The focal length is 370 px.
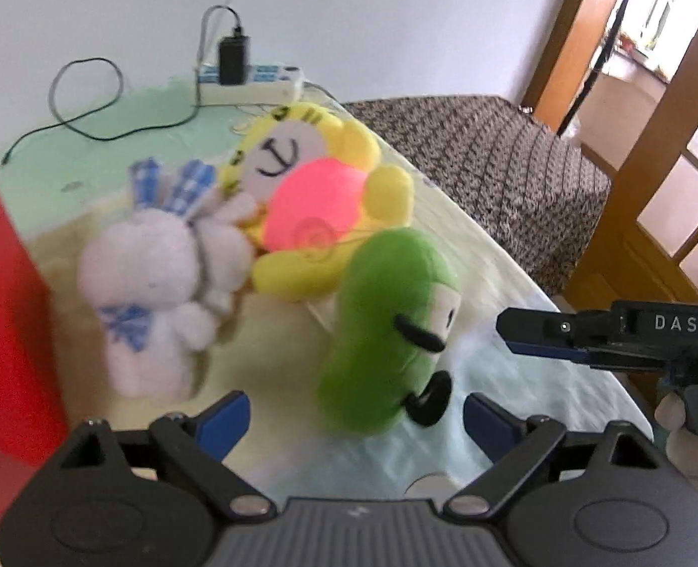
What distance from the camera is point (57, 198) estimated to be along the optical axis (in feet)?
1.038

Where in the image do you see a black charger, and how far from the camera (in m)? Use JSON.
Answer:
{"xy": [233, 60], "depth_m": 0.408}

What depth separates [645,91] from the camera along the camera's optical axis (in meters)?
1.373

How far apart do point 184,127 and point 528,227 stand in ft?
2.098

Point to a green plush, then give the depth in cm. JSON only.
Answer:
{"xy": [384, 323], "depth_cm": 18.7}

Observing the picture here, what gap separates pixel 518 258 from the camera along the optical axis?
2.460 feet

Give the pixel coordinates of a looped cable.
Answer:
(89, 98)

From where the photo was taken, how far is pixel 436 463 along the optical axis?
21.1cm

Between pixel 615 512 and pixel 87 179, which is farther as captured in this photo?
pixel 87 179

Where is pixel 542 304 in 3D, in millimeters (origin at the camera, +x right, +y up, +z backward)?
(178, -17, -311)

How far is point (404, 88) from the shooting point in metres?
0.833

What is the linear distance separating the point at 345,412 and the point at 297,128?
21.0 centimetres

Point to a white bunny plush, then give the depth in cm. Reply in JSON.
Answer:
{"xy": [159, 293], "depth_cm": 18.8}

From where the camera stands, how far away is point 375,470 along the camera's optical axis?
0.205 meters

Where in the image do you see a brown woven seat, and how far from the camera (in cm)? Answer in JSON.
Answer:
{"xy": [490, 173], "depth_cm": 68.8}

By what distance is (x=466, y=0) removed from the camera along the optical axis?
0.680 m

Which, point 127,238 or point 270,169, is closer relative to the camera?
point 127,238

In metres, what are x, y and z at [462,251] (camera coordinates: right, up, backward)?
(0.105, 0.030, -0.336)

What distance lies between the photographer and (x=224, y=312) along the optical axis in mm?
243

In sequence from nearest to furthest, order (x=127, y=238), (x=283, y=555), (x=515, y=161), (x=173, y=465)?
(x=283, y=555)
(x=173, y=465)
(x=127, y=238)
(x=515, y=161)

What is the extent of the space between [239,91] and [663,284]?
1339mm

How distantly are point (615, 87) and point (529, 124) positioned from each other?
1338 mm

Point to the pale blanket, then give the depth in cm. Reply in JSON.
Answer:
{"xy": [500, 283], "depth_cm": 31.9}
